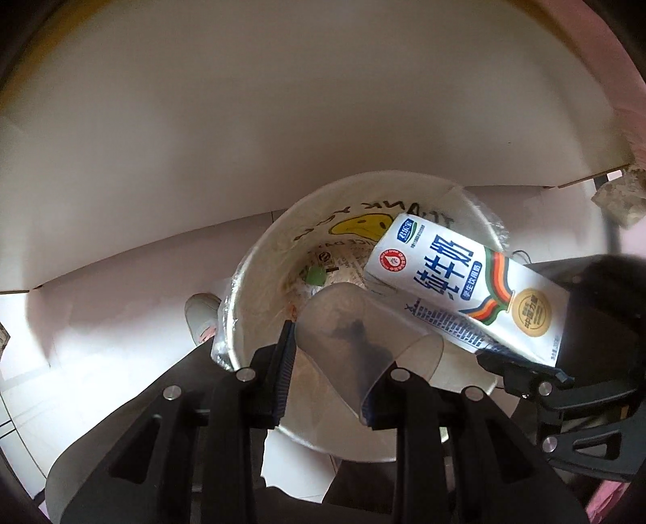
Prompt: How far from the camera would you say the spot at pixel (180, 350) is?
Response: The depth is 0.407 metres.

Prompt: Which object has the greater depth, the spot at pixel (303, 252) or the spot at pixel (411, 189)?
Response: The spot at pixel (303, 252) is further away.

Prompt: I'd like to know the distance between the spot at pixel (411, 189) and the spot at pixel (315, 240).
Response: approx 0.157 metres

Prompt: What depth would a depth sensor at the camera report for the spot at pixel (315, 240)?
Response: 0.323 metres.

